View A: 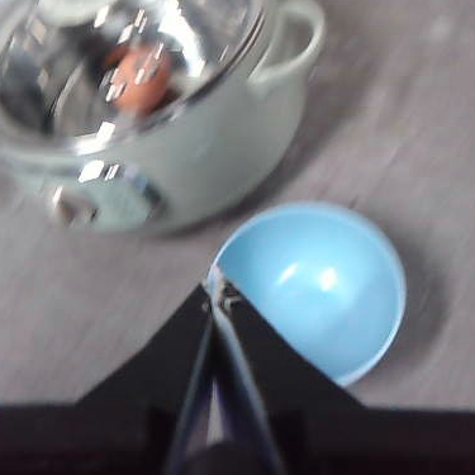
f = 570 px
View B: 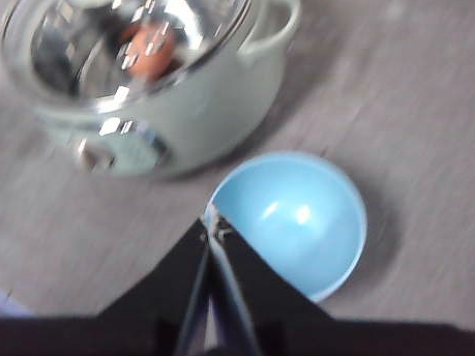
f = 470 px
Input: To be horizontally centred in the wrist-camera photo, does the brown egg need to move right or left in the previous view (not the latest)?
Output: Right
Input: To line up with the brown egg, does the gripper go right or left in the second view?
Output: Left
